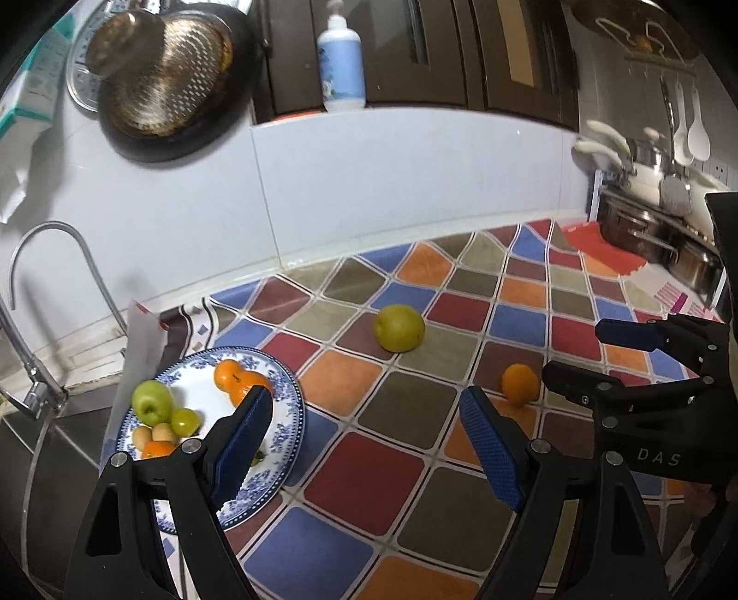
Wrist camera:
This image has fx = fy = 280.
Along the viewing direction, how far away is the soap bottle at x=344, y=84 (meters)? 0.287 m
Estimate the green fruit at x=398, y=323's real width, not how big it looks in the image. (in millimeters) 51 mm
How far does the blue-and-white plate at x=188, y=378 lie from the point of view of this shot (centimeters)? 27.6 cm
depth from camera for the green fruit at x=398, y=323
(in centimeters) 26.9 cm
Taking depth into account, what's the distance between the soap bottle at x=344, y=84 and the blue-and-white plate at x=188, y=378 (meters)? 0.419 m
